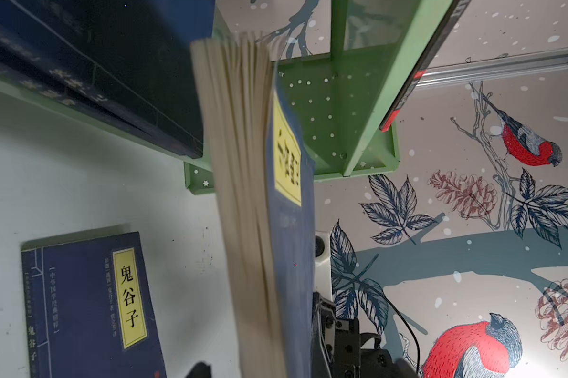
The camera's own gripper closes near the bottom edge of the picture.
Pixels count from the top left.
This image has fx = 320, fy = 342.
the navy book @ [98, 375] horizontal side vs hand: left
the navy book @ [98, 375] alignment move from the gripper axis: left: 17.8 centimetres, then down: 18.2 centimetres
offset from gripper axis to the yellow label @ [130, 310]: left: 17.3 centimetres, then down: 16.8 centimetres
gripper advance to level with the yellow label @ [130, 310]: 18.8 centimetres
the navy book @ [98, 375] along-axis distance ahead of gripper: 12.8 centimetres
